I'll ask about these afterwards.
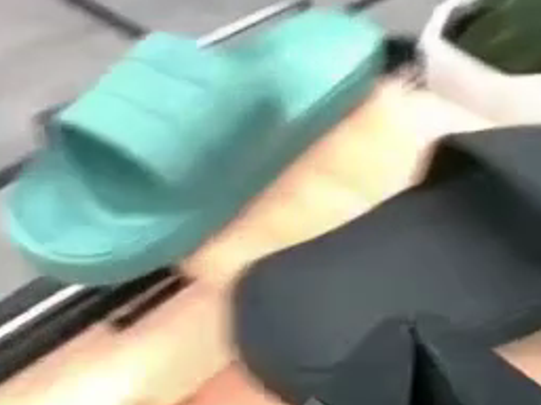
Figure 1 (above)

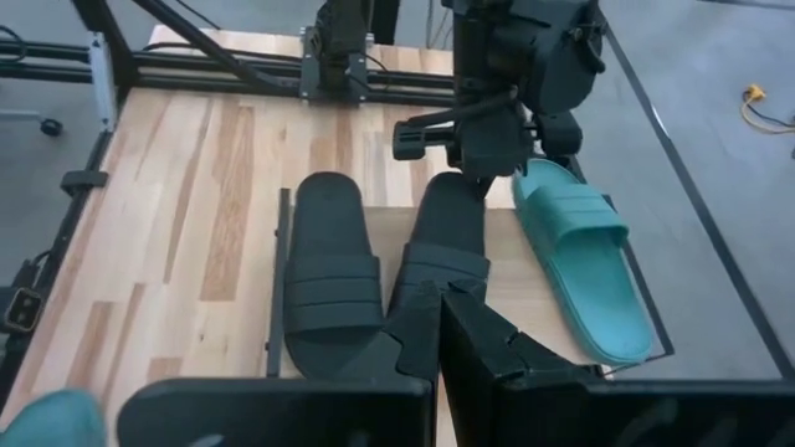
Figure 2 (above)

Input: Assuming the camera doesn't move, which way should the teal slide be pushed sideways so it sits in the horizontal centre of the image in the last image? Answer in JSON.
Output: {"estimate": "left"}
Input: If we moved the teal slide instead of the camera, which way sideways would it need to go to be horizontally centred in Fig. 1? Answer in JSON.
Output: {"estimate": "right"}
